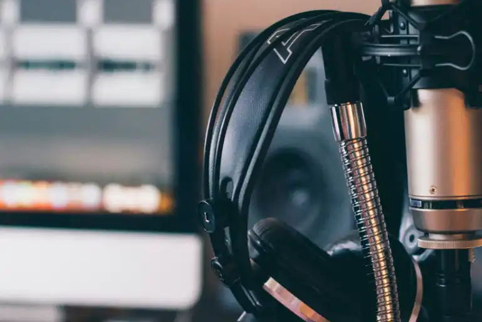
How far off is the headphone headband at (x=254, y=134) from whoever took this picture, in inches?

Approx. 22.3 in

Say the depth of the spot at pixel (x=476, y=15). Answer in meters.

Approx. 0.579 m

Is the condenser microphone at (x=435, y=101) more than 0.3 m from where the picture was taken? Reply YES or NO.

YES

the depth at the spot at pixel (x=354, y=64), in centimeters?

Approx. 60.1 cm

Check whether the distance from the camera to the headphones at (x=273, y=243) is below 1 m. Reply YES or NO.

YES

